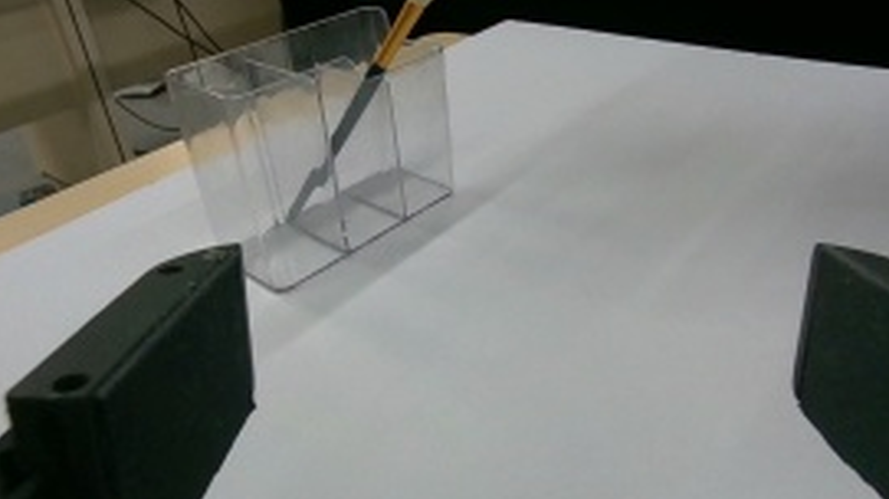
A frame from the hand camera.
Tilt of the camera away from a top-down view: 58 deg
